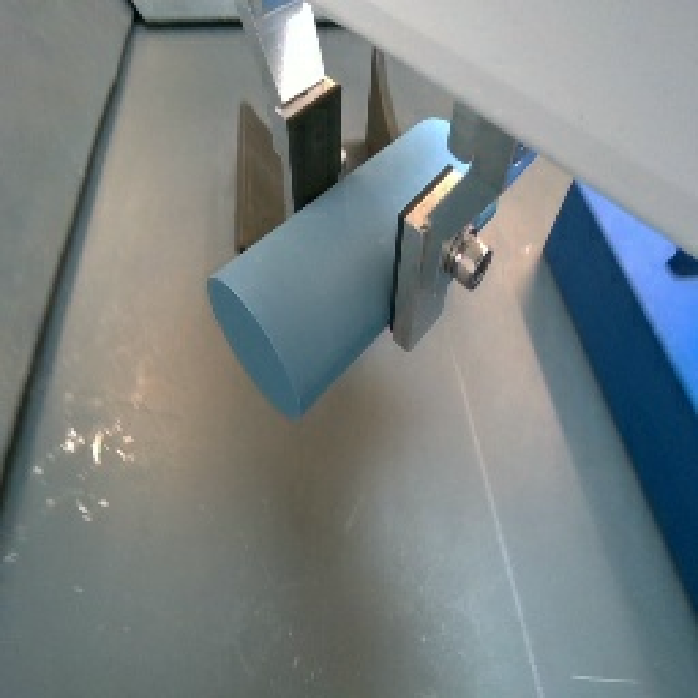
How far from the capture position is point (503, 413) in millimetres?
247

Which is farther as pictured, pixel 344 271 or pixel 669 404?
pixel 669 404

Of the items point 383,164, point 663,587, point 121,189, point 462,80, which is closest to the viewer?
point 462,80

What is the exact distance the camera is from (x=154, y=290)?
0.280 meters

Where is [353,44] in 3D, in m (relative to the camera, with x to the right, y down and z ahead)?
(0.012, -0.236, 0.437)

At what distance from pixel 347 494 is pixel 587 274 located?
0.182m

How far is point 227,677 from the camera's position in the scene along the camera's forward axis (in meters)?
0.182

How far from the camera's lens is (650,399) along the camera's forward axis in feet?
0.723

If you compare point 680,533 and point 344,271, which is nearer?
point 344,271

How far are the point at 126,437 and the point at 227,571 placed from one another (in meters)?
0.082

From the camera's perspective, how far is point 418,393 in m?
0.251

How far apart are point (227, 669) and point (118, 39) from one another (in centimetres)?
43.2

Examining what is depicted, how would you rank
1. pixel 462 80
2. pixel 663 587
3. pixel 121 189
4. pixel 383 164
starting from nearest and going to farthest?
pixel 462 80, pixel 383 164, pixel 663 587, pixel 121 189

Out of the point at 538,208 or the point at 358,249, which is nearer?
the point at 358,249

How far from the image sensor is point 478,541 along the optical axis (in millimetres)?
213

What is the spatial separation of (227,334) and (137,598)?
0.378ft

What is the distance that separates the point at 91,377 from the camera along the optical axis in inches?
9.74

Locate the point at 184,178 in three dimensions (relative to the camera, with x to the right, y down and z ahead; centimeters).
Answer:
(-12.3, -10.0, 33.3)

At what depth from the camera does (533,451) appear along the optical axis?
0.237 meters

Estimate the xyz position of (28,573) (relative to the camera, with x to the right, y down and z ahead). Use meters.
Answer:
(-0.147, 0.079, 0.198)

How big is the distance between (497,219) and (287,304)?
0.821 ft

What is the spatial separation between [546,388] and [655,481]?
2.51 inches

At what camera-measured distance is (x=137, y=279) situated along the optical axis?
0.929 ft
